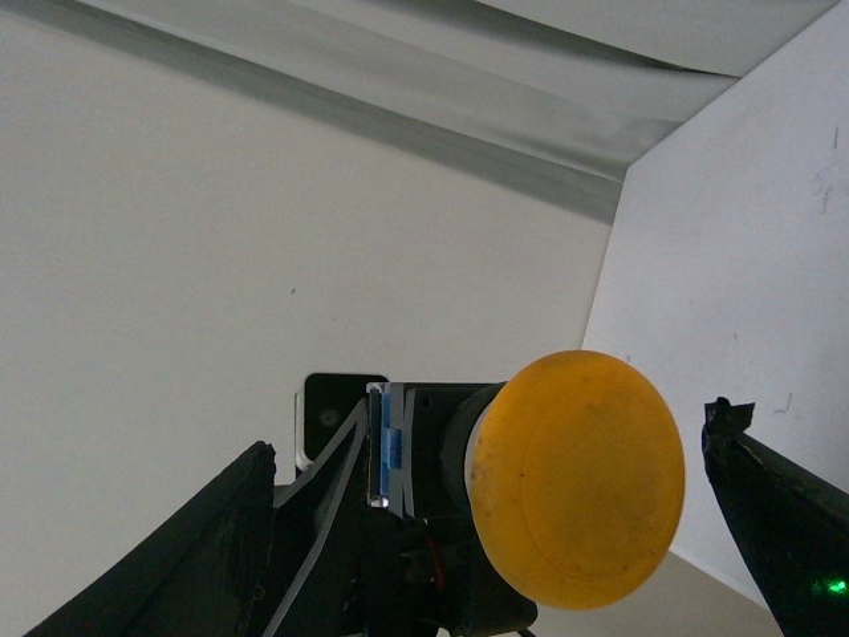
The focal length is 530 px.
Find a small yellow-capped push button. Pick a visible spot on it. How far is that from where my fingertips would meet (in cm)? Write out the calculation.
Where the fingertips would meet: pixel (466, 443), depth ≈ 10.0 cm
Small yellow-capped push button: pixel (576, 485), depth ≈ 7.7 cm
Ahead = object depth − fingertip depth = 7.7 − 10.0 = -2.3 cm
Right of the fingertips ≈ 1.4 cm
Down from the fingertips ≈ 0.1 cm
Total distance = √(ahead² + right² + down²) = √((-2.3)² + 1.4² + 0.1²) = 2.7 cm
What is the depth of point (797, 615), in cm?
7.9
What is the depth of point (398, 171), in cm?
79.5
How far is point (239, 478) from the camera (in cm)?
8.5
